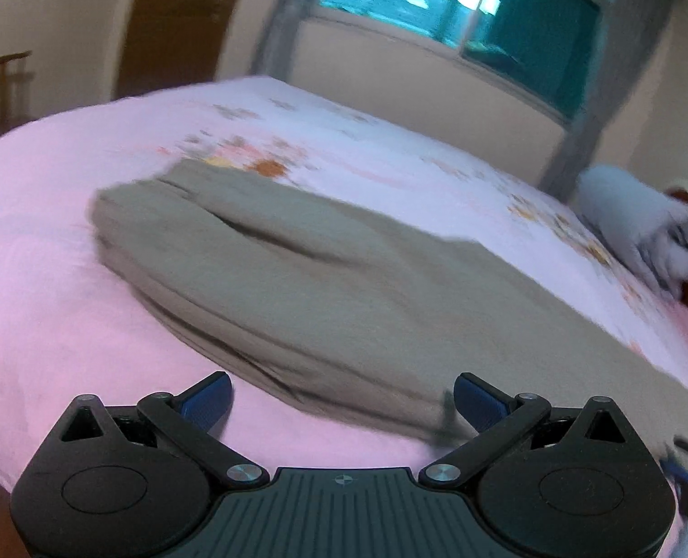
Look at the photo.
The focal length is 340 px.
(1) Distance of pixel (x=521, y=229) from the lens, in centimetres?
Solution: 58.9 cm
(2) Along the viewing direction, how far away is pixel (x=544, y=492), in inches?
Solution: 1.8 in
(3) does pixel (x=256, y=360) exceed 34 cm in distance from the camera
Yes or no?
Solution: No
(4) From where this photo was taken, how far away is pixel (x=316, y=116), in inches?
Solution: 32.9 in
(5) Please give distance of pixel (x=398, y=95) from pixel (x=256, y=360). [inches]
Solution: 69.1 in
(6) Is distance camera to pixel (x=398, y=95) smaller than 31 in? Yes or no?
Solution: No
